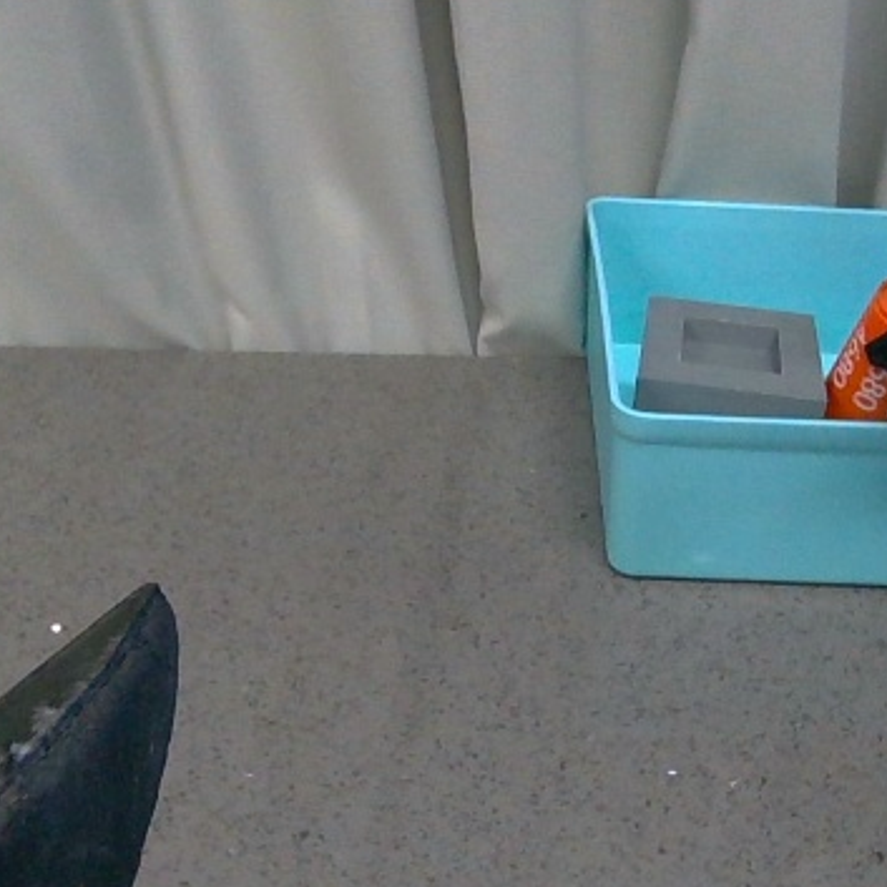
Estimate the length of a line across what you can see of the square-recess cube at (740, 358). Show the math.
True size ≈ 9.0 cm
Edge pixels: (643, 354), (821, 363)
Size in pixels = √((821 - 643)² + (363 - 354)²) = 178 px
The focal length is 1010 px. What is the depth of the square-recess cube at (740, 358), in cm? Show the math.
Depth = focal length · true size / size in pixels = 1010 · 9.0 / 178 = 51.1 cm
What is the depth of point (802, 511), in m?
0.46
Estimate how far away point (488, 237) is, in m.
0.60
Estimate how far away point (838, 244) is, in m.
0.62
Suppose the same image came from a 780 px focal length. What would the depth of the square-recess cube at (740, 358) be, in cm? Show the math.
Depth = focal length · true size / size in pixels = 780 · 9.0 / 178 = 39.4 cm
